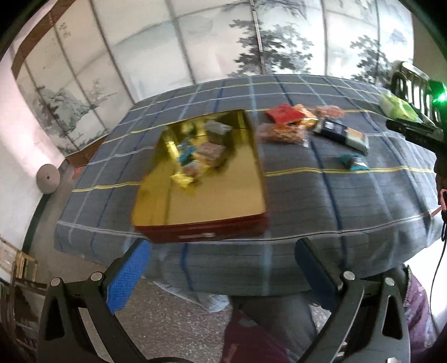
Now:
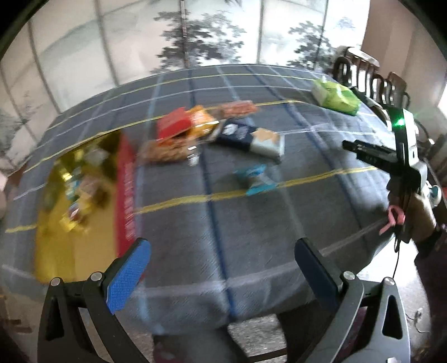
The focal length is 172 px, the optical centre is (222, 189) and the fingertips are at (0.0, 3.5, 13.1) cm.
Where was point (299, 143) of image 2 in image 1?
[377, 143]
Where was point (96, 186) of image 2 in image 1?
[219, 151]
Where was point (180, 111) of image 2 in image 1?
[287, 106]
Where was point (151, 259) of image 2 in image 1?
[279, 212]
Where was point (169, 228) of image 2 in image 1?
[295, 189]
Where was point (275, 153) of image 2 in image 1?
[364, 147]
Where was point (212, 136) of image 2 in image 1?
[317, 128]
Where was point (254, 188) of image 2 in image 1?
[355, 166]
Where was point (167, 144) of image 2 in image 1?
[283, 128]
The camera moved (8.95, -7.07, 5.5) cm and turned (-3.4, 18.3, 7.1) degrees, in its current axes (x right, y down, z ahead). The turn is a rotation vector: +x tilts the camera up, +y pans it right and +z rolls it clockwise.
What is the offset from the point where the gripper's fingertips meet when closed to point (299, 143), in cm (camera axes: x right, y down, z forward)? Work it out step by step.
Match in image 1: (377, 143)
Lens distortion: too large to triangulate
Depth by eye ~ 28.4 cm
Right of the camera ~ 13.9 cm
Down from the camera ~ -8.4 cm
Offset = (right, down, depth) - fingertips = (13.9, -8.4, 28.4) - (0.0, 3.5, 13.1) = (13.9, -11.9, 15.3) cm
Between the fingers? no
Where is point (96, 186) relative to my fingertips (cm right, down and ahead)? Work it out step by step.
Match in image 1: (219, 151)
Lens distortion: too large to triangulate
Depth by eye ~ 20.7 cm
Right of the camera ~ -19.0 cm
Down from the camera ~ -0.4 cm
Offset = (right, down, depth) - fingertips = (-19.0, -0.4, 20.7) - (0.0, 3.5, 13.1) = (-19.0, -3.9, 7.6) cm
Between the fingers? no
